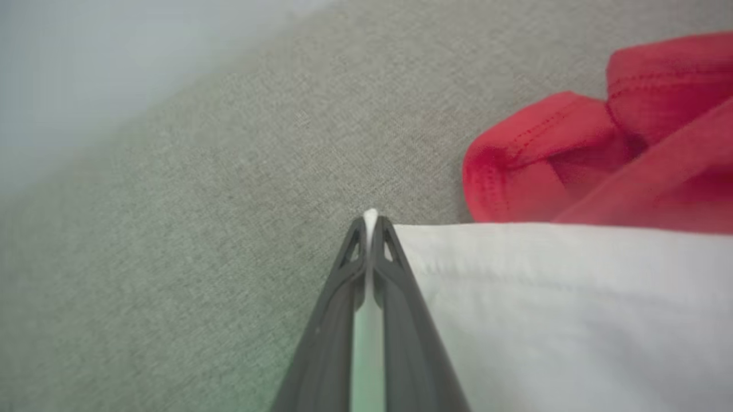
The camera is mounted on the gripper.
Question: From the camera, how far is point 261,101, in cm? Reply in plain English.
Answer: The distance from the camera to point 261,101 comes out to 14.6 centimetres.

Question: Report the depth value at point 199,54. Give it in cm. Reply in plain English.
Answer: Point 199,54 sits 27.6 centimetres from the camera.

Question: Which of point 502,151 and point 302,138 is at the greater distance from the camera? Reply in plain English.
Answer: Measured from the camera, the farther of point 502,151 and point 302,138 is point 302,138.

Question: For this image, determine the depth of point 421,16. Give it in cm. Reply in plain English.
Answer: In this image, the depth of point 421,16 is roughly 16.6 centimetres.

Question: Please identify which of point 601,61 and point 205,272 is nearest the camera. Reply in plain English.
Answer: When point 601,61 and point 205,272 are compared by distance to the camera, the closer is point 205,272.

